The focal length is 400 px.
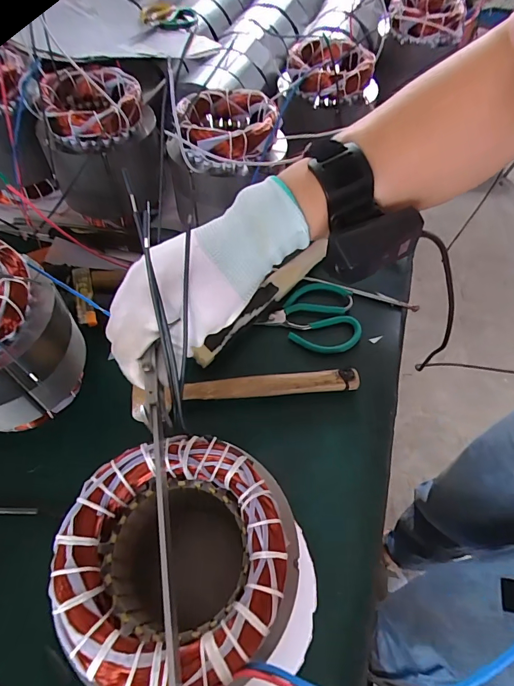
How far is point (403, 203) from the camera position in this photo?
0.939 feet

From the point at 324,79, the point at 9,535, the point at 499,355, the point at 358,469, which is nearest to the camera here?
the point at 9,535

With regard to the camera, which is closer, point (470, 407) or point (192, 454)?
point (192, 454)

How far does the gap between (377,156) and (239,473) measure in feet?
0.759

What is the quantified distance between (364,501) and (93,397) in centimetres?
34.3

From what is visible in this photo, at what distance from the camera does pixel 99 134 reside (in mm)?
499

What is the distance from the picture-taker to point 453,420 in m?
1.288

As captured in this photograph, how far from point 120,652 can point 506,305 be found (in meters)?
1.944

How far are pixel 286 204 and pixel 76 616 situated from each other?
267mm

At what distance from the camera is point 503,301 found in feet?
5.655

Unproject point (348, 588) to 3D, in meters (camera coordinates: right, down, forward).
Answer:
(0.089, 0.239, 0.386)

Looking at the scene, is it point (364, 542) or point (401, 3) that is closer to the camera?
point (364, 542)

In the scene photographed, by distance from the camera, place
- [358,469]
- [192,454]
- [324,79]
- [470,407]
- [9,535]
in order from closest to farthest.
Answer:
[192,454] < [9,535] < [358,469] < [324,79] < [470,407]

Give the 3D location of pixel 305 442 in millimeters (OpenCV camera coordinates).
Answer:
(59, 120, 479)

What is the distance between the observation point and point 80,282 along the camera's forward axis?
1.709ft

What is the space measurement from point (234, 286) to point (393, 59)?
0.726 meters

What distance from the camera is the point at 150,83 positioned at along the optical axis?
669mm

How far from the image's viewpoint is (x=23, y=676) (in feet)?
1.099

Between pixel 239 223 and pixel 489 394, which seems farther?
pixel 489 394

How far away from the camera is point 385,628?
0.639 metres

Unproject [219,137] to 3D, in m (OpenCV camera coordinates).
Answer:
(-0.043, -0.240, 0.461)

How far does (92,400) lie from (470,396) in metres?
1.239

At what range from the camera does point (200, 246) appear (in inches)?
10.35
